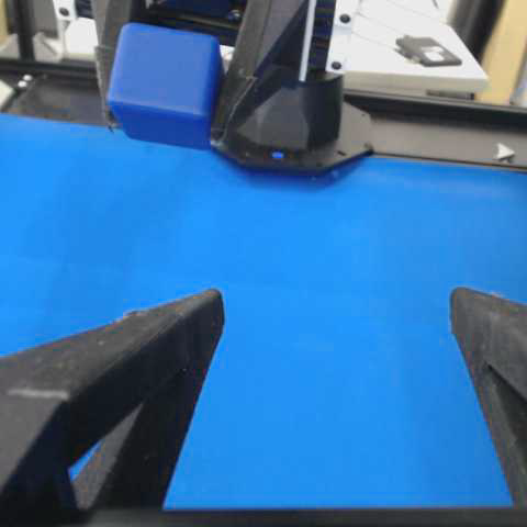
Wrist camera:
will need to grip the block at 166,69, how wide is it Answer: roughly 4 cm
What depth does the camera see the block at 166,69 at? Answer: That's 28 cm.
